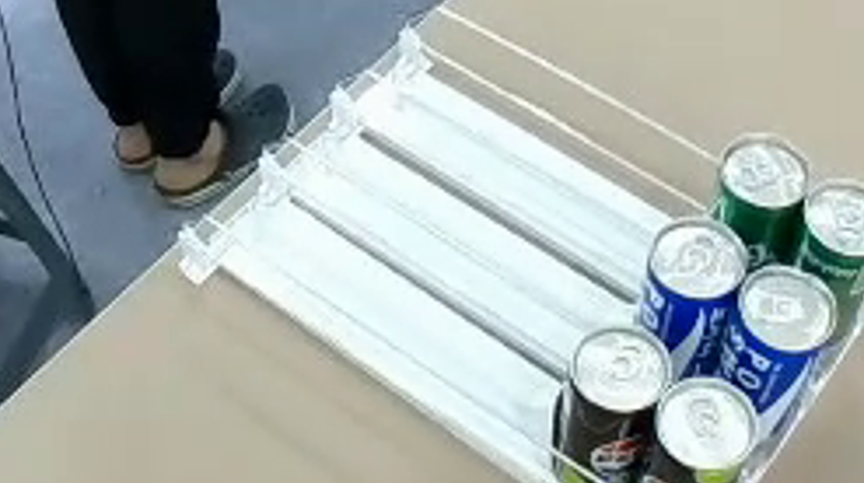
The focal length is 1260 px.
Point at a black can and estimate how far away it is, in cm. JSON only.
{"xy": [617, 376], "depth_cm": 62.1}
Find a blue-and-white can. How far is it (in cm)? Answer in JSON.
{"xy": [694, 278], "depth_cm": 62.7}
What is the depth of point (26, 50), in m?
2.183
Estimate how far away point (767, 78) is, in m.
0.882
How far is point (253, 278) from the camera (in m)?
0.810
